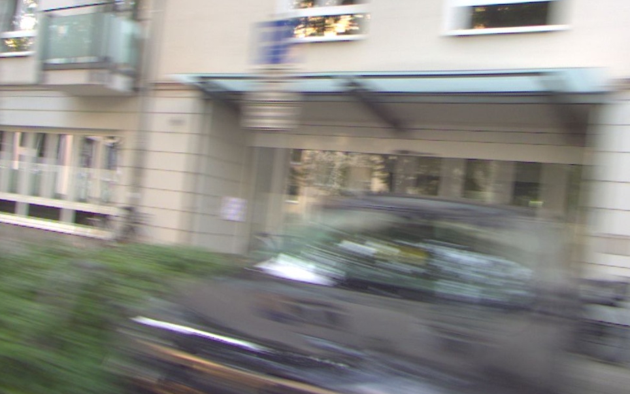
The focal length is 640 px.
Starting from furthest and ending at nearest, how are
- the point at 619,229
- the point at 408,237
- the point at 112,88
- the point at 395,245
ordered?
the point at 112,88 > the point at 619,229 > the point at 395,245 > the point at 408,237

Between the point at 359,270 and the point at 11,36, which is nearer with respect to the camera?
the point at 359,270

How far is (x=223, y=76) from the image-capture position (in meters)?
9.84

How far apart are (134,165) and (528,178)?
738cm

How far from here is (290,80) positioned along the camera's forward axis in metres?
6.08

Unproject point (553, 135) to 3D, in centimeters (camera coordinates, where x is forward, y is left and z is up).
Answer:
(939, -348, 86)

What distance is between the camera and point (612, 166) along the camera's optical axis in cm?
768

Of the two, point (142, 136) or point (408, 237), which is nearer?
point (408, 237)

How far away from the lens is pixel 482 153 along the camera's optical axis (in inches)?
391

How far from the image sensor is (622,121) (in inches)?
302

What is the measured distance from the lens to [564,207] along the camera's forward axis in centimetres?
1161

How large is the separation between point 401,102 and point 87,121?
665 centimetres

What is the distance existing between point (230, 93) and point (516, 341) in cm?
841

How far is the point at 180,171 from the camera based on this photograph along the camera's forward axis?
37.1 ft

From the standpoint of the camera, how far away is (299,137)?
11711mm

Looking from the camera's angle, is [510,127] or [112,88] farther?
[112,88]

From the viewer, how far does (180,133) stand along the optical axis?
11.4 m

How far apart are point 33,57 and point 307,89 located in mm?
7023

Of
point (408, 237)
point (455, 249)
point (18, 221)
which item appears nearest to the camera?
point (408, 237)

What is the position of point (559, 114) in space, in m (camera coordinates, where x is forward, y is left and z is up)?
(8.07, -3.05, 0.98)

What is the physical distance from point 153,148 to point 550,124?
6.69 meters

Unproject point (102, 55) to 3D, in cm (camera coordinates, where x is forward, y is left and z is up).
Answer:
(1127, 362, 232)

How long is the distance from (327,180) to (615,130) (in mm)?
7375
